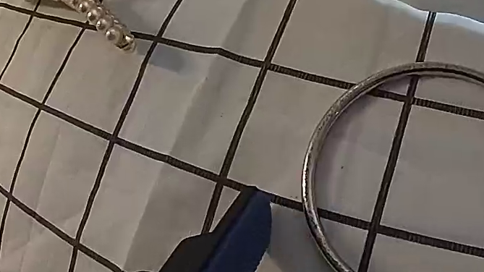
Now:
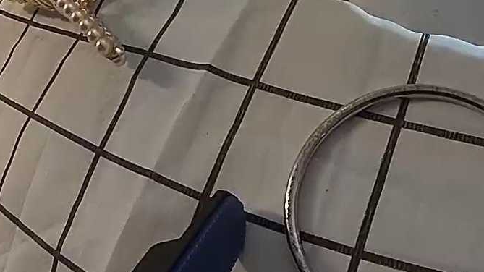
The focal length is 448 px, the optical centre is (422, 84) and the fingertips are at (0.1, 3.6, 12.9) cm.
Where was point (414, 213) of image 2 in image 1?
[427, 186]
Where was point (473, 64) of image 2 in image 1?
[479, 41]
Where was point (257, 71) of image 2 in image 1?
[268, 53]
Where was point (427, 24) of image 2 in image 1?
[434, 4]
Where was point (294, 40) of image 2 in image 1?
[302, 20]
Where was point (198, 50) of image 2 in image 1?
[208, 33]
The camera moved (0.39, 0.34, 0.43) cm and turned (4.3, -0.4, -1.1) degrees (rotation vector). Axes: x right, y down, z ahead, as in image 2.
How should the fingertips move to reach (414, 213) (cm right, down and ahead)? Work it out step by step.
In image 1: (427, 186)
Lens distortion: small
Corrected for the turn = (427, 186) rotated by (-4.3, 0.4, 1.1) degrees = (428, 222)
Parallax in x = 428 − 414 = 14 px
Pixels from centre = 428 − 422 = 6 px
Depth = (focal length × move right − pixels from centre × move ahead) ÷ parallax = (448 × 0.39 − 6 × 0.43) ÷ 14 = (174.72 − 2.58) ÷ 14 = 172.14 ÷ 14 = 12.3 cm
Right of the camera = (x − centre x) × depth ÷ focal length = (414 − 422) × 12.3 ÷ 448 = -0.2 cm
Down from the camera = (y − centre y) × depth ÷ focal length = (213 − 84) × 12.3 ÷ 448 = 3.5 cm
Offset = (right, down, depth) − fingertips = (-0.2, 3.5, 12.3) − (0.1, 3.6, 12.9) = (-0.3, -0.1, -0.6) cm
Between the fingers? yes
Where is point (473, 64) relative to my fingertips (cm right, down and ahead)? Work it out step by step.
In image 1: (479, 41)
Lens distortion: small
Corrected for the turn = (479, 41) rotated by (-4.3, 0.4, 1.1) degrees = (482, 76)
Parallax in y = 76 − 64 = 12 px
Pixels from centre = 76 − 84 = -8 px
Depth = (focal length × move down − pixels from centre × move ahead) ÷ parallax = (448 × 0.34 − (-8) × 0.43) ÷ 12 = (152.32 − (-3.44)) ÷ 12 = 155.76 ÷ 12 = 13.0 cm
Right of the camera = (x − centre x) × depth ÷ focal length = (473 − 422) × 13.0 ÷ 448 = 1.5 cm
Down from the camera = (y − centre y) × depth ÷ focal length = (64 − 84) × 13.0 ÷ 448 = -0.6 cm
Offset = (right, down, depth) − fingertips = (1.5, -0.6, 13.0) − (0.1, 3.6, 12.9) = (1.4, -4.2, 0.1) cm
Between the fingers? no
